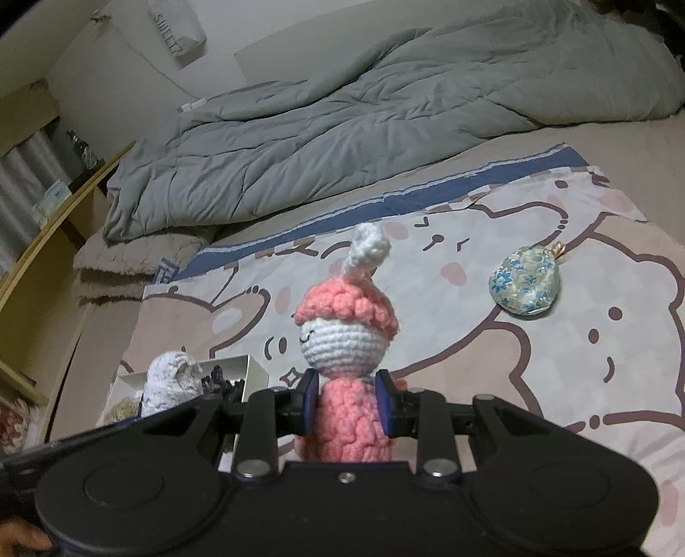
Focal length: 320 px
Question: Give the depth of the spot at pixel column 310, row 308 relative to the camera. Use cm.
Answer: 14.0 centimeters

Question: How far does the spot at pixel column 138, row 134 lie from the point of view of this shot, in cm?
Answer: 100.5 centimeters

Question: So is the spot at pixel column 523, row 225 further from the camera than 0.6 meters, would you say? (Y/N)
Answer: N

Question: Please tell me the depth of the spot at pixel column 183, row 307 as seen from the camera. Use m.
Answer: 0.573 meters

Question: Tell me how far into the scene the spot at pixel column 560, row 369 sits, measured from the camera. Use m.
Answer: 0.270 meters

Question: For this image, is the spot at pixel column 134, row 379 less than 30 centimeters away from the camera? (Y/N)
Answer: N

